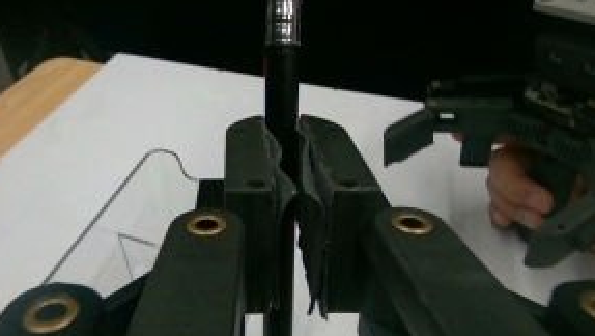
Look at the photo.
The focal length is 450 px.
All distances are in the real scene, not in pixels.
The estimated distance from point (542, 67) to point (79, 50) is 1.238 m.
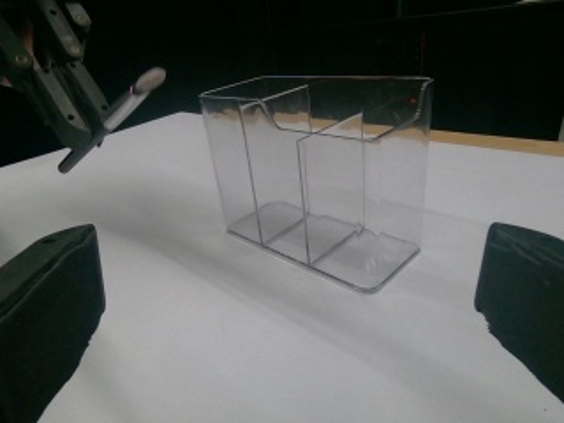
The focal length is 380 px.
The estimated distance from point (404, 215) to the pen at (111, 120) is 0.159 m.
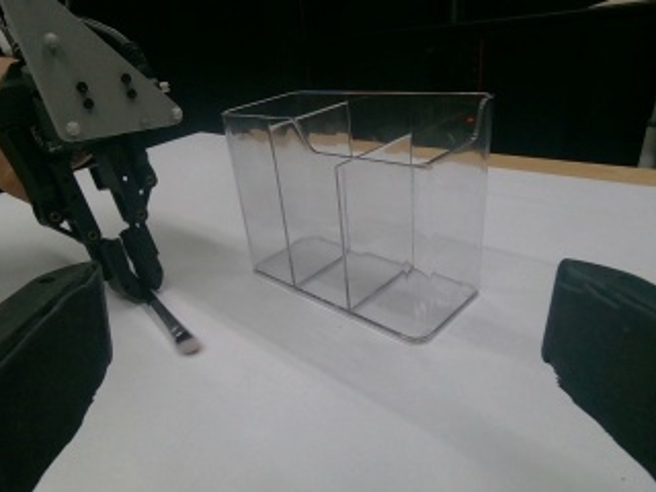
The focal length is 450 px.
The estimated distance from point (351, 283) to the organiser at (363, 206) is 0.046 m.
